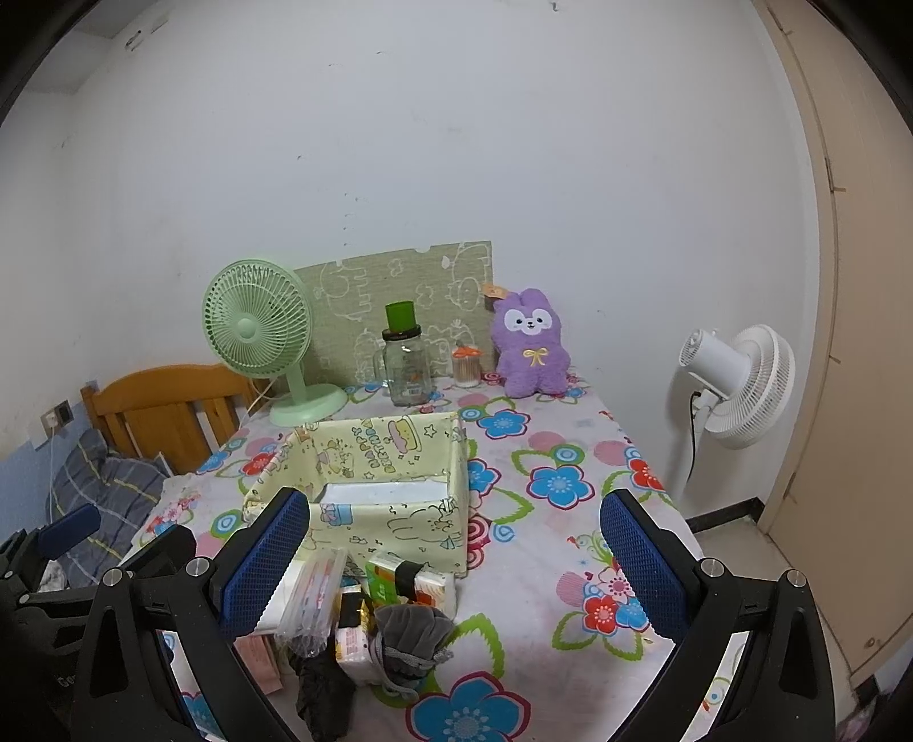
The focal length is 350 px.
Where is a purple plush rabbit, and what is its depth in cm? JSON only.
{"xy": [534, 362], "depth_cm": 60.8}
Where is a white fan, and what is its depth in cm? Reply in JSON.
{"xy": [746, 377], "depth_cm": 54.4}
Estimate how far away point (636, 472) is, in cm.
38.9
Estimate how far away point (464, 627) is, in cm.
24.0
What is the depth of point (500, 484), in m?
0.411
